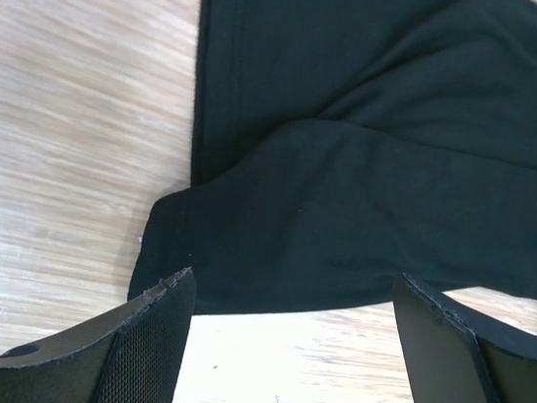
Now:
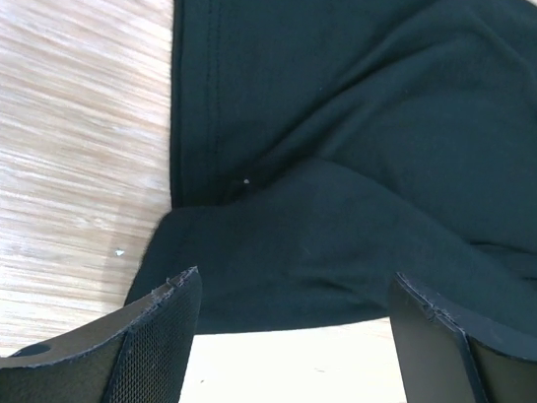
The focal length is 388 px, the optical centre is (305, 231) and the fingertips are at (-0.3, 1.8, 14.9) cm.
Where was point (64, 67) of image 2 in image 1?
[96, 59]
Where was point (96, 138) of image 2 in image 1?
[123, 128]
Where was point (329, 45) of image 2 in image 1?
[348, 45]
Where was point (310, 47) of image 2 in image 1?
[330, 46]
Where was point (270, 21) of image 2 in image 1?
[292, 20]
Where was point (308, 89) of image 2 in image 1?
[326, 86]
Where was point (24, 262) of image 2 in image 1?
[51, 245]
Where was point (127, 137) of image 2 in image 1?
[153, 128]
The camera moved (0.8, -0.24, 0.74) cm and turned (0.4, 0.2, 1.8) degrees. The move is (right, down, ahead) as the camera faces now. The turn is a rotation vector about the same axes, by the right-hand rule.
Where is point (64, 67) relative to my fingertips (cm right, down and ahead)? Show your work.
Same point in image 1: (96, 59)
Lens distortion: small
Without the rotation = (96, 59) rotated by (-0.4, -0.2, -1.8) degrees = (90, 69)
Shift in x = 90 − 64 = 26 px
Pixels from centre = 90 − 305 = -215 px
Depth = (focal length × move right − pixels from centre × move ahead) ÷ shift = (388 × 0.8 − (-215) × 0.74) ÷ 26 = (310.4 − (-159.1)) ÷ 26 = 469.5 ÷ 26 = 18.1 cm
Right of the camera ≈ -11.4 cm
Down from the camera ≈ -7.7 cm
From the fingertips = (right, down, depth) − fingertips = (-11.4, -7.7, 18.1) − (-0.3, 1.8, 14.9) = (-11.1, -9.5, 3.2) cm
If I closed now, would that point be between the fingertips? no
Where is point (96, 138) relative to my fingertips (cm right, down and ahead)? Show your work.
Same point in image 1: (123, 128)
Lens distortion: small
Without the rotation = (123, 128) rotated by (-0.4, -0.2, -1.8) degrees = (119, 137)
Shift in x = 119 − 96 = 23 px
Pixels from centre = 119 − 305 = -186 px
Depth = (focal length × move right − pixels from centre × move ahead) ÷ shift = (388 × 0.8 − (-186) × 0.74) ÷ 23 = (310.4 − (-137.64)) ÷ 23 = 448.04 ÷ 23 = 19.5 cm
Right of the camera = (x − centre x) × depth ÷ focal length = (96 − 305) × 19.5 ÷ 388 = -10.5 cm
Down from the camera = (y − centre y) × depth ÷ focal length = (138 − 231) × 19.5 ÷ 388 = -4.7 cm
From the fingertips = (right, down, depth) − fingertips = (-10.5, -4.7, 19.5) − (-0.3, 1.8, 14.9) = (-10.2, -6.5, 4.6) cm
If I closed now, would that point be between the fingertips? no
